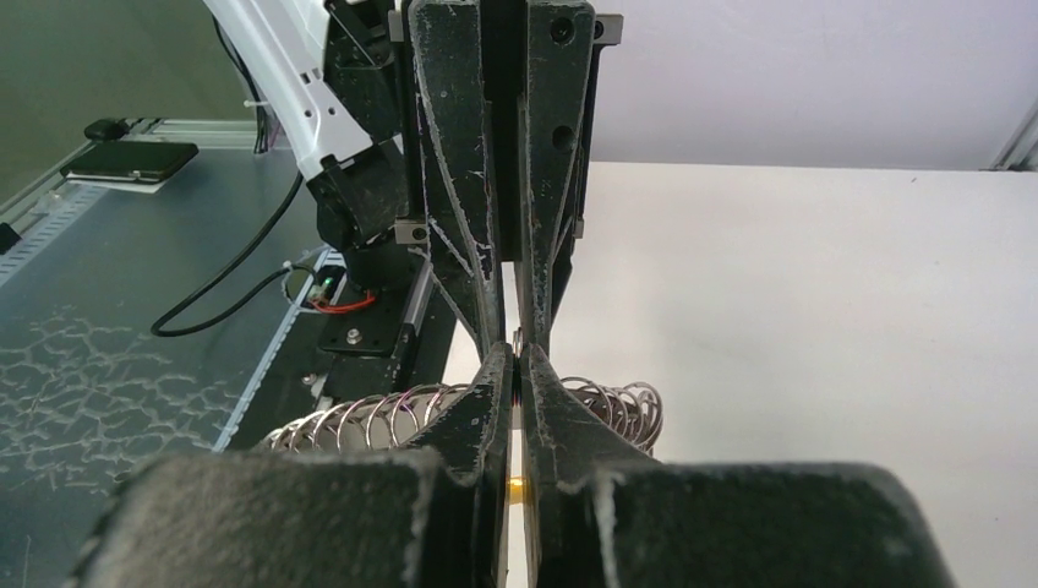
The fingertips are 25.7 centimetres off the work surface.
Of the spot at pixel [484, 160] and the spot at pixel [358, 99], the spot at pixel [358, 99] is lower.
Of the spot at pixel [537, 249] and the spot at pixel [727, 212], the spot at pixel [537, 249] is higher.
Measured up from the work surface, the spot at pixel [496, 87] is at 29.8 centimetres.
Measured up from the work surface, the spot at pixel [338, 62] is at 25.8 centimetres.
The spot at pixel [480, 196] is 27.9 centimetres above the work surface.
